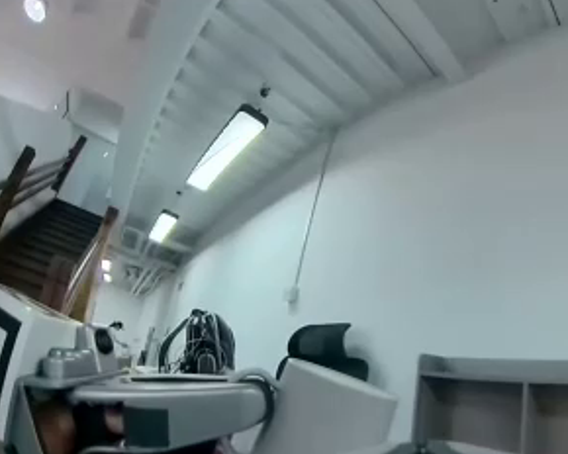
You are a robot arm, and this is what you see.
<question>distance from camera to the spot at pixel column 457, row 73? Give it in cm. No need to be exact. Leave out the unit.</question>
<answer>127</answer>
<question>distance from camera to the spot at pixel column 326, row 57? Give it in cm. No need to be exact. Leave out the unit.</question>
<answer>178</answer>
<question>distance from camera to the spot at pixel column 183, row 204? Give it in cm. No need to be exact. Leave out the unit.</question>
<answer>404</answer>
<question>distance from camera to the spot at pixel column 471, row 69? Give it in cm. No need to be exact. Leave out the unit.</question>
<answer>127</answer>
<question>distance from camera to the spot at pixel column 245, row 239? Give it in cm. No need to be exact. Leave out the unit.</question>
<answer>283</answer>
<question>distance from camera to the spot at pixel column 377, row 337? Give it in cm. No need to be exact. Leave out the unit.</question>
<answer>102</answer>
